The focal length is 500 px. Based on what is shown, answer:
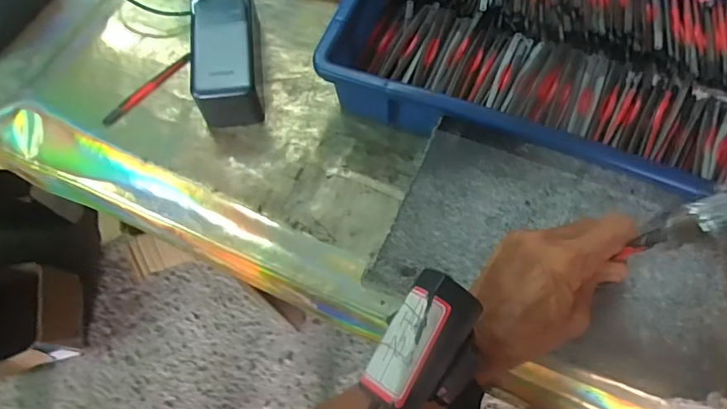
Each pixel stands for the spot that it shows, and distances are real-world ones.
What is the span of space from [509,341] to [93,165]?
0.392m

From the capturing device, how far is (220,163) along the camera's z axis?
0.447 m

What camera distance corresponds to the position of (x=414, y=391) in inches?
9.30

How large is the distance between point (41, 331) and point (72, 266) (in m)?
0.208

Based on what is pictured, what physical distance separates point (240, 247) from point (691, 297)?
13.72 inches

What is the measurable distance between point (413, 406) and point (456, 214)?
163mm

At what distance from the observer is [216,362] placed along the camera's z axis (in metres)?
0.898

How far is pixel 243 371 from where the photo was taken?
0.894 m

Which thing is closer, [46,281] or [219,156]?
[219,156]

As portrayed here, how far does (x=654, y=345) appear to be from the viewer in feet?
1.069

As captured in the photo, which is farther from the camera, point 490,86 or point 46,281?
point 46,281

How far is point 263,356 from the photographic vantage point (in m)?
0.892

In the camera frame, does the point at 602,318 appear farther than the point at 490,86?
No

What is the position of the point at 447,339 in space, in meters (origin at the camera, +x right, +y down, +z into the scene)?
(0.042, 0.067, 0.246)

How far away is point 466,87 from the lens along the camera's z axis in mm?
442

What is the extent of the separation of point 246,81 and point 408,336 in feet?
0.918

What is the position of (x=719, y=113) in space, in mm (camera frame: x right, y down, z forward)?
(308, -79, 420)

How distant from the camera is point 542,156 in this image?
38.1 centimetres

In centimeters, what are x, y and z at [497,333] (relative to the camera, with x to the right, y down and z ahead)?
(7.4, 7.1, 27.2)

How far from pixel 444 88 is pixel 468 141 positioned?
7.8 cm

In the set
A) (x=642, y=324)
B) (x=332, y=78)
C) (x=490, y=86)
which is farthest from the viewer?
(x=490, y=86)

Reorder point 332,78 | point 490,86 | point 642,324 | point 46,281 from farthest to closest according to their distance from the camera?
point 46,281, point 490,86, point 332,78, point 642,324

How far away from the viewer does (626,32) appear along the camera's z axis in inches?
17.75
